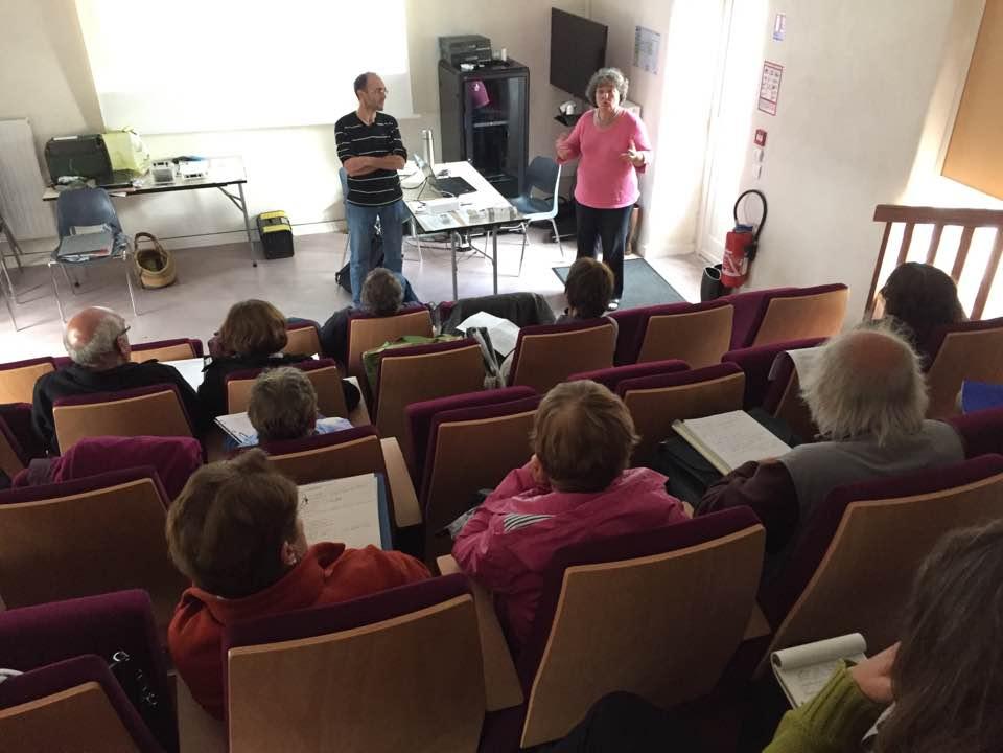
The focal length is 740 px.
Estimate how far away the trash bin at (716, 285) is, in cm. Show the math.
Edges: (715, 264), (715, 300)
Real span ≈ 24.5 cm
Span in pixels = 300 − 264 = 36 px
Distance = focal length × real span ÷ span in pixels = 740 × 24.5 ÷ 36 = 503.6 cm
